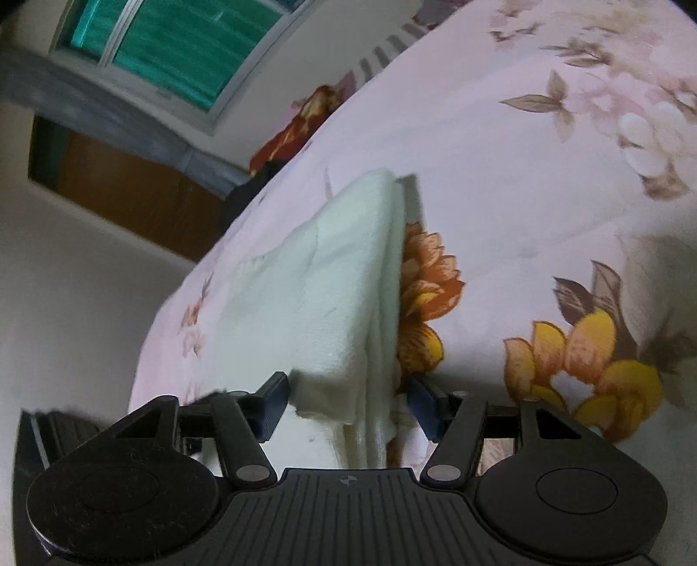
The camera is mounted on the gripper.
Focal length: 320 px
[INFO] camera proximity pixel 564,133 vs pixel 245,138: pixel 564,133
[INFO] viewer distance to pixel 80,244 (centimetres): 192.0
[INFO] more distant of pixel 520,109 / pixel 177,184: pixel 177,184
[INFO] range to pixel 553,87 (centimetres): 13.8
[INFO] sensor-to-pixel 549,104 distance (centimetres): 13.9
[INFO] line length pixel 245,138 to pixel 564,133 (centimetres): 196.8
